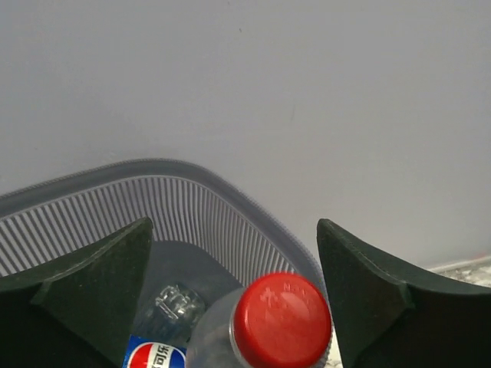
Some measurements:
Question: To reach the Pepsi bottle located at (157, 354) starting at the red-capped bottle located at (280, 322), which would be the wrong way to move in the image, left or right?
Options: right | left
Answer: right

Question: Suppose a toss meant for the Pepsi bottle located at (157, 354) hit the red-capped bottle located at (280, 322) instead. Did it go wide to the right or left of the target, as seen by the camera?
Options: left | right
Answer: right

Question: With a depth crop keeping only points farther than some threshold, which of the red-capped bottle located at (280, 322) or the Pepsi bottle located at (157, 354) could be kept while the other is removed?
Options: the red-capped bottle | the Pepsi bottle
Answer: the Pepsi bottle

